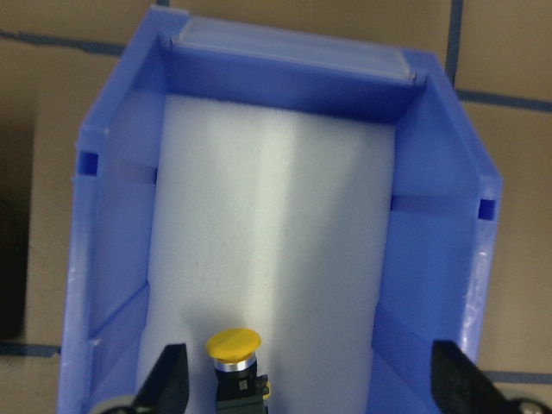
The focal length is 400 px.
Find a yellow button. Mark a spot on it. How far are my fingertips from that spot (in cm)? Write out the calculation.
Where the fingertips would meet: at (307, 351), depth ≈ 16.0 cm
Yellow button: at (233, 345), depth ≈ 27.5 cm
Forward = object depth − fingertip depth = 27.5 − 16.0 = 11.5 cm
Right of the fingertips ≈ -4.2 cm
Down from the fingertips ≈ 3.7 cm
Straight-line distance = √(forward² + right² + down²) = √(11.5² + (-4.2)² + 3.7²) = 12.8 cm
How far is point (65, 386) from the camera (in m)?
0.182
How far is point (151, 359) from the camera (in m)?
0.292
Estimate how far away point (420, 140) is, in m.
0.266
